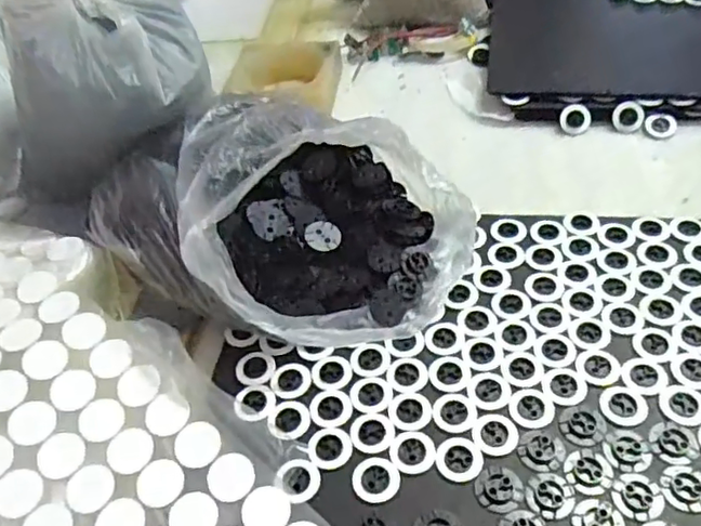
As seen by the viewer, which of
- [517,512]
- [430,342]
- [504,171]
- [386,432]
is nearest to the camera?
[517,512]

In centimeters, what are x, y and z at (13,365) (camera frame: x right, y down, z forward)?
(-22.0, 6.7, 42.4)

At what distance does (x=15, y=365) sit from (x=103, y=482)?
0.100 meters

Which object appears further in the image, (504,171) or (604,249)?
(504,171)

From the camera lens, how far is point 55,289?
18.39 inches

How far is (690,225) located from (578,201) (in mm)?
88

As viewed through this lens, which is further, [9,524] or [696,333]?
[696,333]

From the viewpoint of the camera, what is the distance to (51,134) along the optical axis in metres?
0.527

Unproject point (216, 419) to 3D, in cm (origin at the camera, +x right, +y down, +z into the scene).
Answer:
(-8.5, 10.0, 41.5)

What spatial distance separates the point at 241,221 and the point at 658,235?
327mm

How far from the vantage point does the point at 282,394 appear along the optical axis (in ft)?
1.449

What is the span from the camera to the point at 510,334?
1.512 ft

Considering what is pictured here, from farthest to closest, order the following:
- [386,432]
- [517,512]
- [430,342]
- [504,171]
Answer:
[504,171]
[430,342]
[386,432]
[517,512]

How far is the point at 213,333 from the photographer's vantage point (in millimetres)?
487

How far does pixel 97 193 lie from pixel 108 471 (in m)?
0.217

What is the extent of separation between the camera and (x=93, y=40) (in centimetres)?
46.5

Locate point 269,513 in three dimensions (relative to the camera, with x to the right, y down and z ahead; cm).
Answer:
(-4.8, 14.8, 38.4)

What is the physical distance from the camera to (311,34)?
79.7 cm

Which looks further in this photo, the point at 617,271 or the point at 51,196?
the point at 51,196

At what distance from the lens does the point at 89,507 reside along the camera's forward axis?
387mm

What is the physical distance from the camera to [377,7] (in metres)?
0.788

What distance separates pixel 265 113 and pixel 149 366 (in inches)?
7.48

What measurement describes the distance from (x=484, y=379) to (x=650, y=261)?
0.171m
